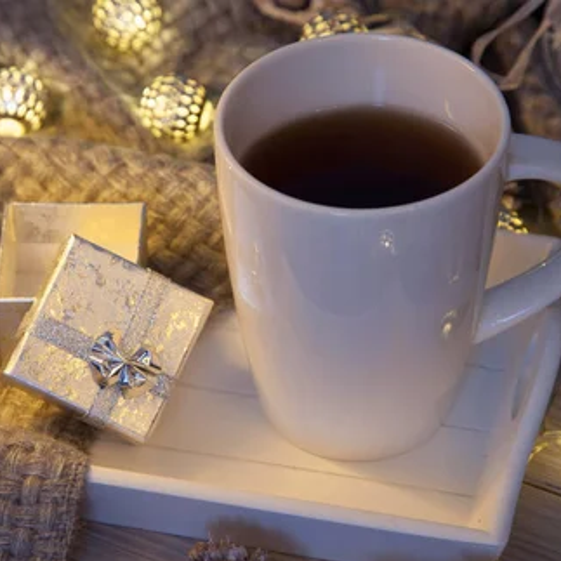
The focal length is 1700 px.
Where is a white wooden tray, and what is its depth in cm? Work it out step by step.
Pixel: (336, 495)
Edge pixels: (89, 499), (541, 422)
Apparent span = sqrt((541 - 89)^2 + (499 - 422)^2) = 459 px
True span: about 14.6 cm
Distance from the camera = focal length * true span / apparent span = 1700 * 14.6 / 459 = 54.1 cm
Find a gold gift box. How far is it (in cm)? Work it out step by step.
Pixel: (108, 339)
Edge pixels: (98, 426), (117, 256)
Apparent span = sqrt((117 - 98)^2 + (426 - 256)^2) = 171 px
True span: about 5.5 cm
Distance from the camera = focal length * true span / apparent span = 1700 * 5.5 / 171 = 54.7 cm
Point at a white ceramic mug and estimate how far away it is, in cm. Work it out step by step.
Pixel: (382, 268)
Edge pixels: (348, 459), (414, 39)
Apparent span = sqrt((414 - 348)^2 + (459 - 39)^2) = 425 px
True span: about 12.7 cm
Distance from the camera = focal length * true span / apparent span = 1700 * 12.7 / 425 = 50.8 cm
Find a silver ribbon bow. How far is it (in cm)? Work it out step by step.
Pixel: (122, 367)
Edge pixels: (91, 353), (153, 381)
Apparent span = sqrt((153 - 91)^2 + (381 - 353)^2) = 68 px
True span: about 2.2 cm
Distance from the camera = focal length * true span / apparent span = 1700 * 2.2 / 68 = 55.0 cm
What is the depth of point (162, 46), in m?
0.647
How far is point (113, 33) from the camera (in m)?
0.643
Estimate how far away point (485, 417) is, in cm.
55.5
